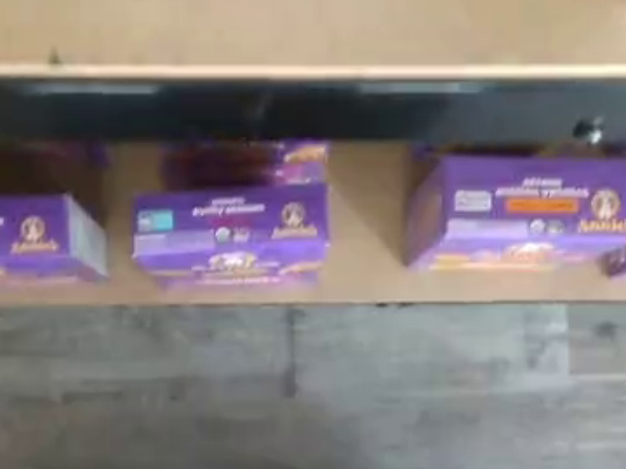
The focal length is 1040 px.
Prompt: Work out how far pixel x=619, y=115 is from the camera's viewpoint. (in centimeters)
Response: 33.7cm.

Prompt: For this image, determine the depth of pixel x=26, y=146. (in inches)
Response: 36.4in.

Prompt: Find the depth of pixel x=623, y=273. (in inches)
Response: 36.2in.

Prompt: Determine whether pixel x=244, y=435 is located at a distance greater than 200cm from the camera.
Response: Nope.

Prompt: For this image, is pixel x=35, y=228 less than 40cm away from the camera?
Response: Nope.

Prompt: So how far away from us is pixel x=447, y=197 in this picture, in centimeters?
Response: 74.7cm.

